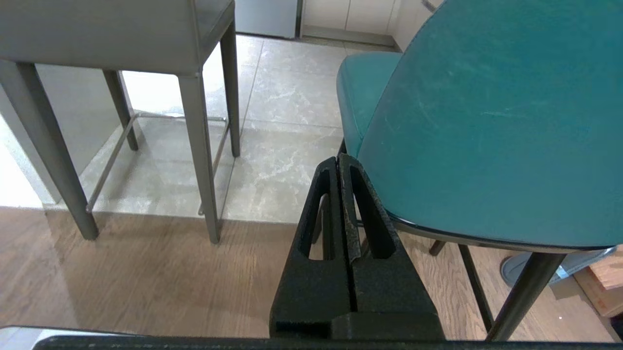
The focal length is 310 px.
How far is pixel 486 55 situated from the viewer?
8.14 inches

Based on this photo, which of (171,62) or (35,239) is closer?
(171,62)

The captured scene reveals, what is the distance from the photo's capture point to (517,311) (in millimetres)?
562

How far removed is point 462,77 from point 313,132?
1255 mm

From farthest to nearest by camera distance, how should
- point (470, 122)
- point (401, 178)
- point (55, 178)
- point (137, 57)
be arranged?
point (55, 178) > point (137, 57) > point (401, 178) > point (470, 122)

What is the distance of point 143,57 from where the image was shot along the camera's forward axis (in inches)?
22.28

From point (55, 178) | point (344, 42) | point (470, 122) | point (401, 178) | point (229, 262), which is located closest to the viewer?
point (470, 122)

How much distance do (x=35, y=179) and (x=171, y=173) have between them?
37.5 cm

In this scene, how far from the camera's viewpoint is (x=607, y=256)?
2.854 ft

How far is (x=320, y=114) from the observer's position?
5.215ft

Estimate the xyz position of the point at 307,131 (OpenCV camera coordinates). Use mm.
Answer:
(-33, -205, 1461)

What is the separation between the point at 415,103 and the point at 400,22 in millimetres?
2318

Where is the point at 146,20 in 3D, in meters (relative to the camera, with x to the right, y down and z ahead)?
(-0.282, -0.262, 0.523)

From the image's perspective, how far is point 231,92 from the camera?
1052 millimetres

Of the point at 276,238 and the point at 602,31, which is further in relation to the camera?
the point at 276,238

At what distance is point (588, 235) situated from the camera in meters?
0.338

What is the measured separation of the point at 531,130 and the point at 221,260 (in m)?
0.854

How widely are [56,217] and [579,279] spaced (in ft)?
5.372

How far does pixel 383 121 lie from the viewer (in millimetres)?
310

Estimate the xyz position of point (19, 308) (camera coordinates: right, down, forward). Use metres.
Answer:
(-0.704, 0.316, 0.745)

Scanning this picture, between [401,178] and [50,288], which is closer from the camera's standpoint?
[401,178]

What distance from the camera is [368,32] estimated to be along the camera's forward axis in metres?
2.401

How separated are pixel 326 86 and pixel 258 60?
1.642 ft
